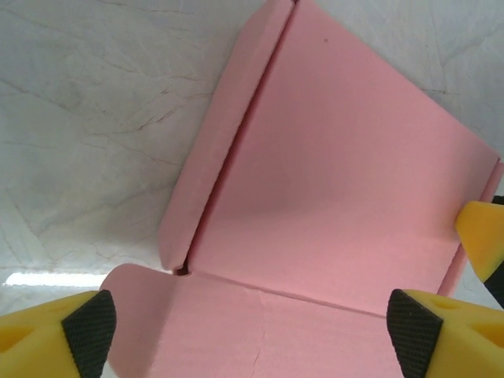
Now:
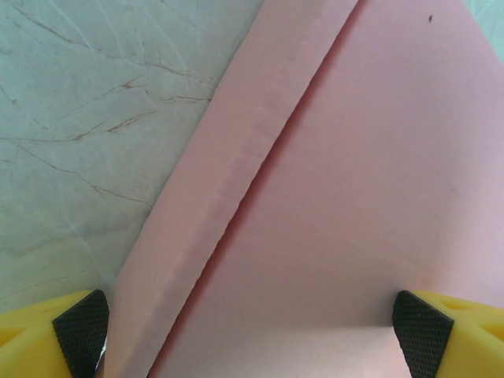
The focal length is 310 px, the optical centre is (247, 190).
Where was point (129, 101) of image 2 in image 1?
[167, 101]
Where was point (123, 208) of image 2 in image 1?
[171, 171]
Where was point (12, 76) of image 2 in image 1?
[102, 97]
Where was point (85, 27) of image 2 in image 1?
[137, 61]
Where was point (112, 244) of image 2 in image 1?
[167, 196]
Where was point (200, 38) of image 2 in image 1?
[203, 56]
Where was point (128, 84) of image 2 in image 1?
[165, 91]
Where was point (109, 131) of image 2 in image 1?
[157, 121]
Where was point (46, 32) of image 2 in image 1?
[117, 68]
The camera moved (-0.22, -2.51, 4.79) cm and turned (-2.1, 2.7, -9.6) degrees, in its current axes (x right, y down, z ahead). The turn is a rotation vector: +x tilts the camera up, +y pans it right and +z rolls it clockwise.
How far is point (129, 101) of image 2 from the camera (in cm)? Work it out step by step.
Match in image 1: (167, 101)
Lens distortion: small
With the camera's turn undone = (167, 101) rotated by (2.1, -2.7, 9.6) degrees = (168, 74)
Disparity in x = 168 - 129 = 39 px
Pixels from centre = 168 - 247 = -79 px
Depth = (focal length * move right - pixels from centre * move ahead) / disparity = (310 * (-0.22) - (-79) * 4.79) / 39 = (-68.2 - (-378.41)) / 39 = 310.21 / 39 = 8.0 cm
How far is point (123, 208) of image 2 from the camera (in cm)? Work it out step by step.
Match in image 1: (171, 171)
Lens distortion: small
With the camera's turn undone = (171, 171) rotated by (2.1, -2.7, 9.6) degrees = (160, 145)
Disparity in y = 145 - 208 = -63 px
Pixels from centre = 145 - 190 = -45 px
Depth = (focal length * move down - pixels from centre * move ahead) / disparity = (310 * (-2.51) - (-45) * 4.79) / (-63) = (-778.1 - (-215.55)) / (-63) = -562.55 / (-63) = 8.9 cm
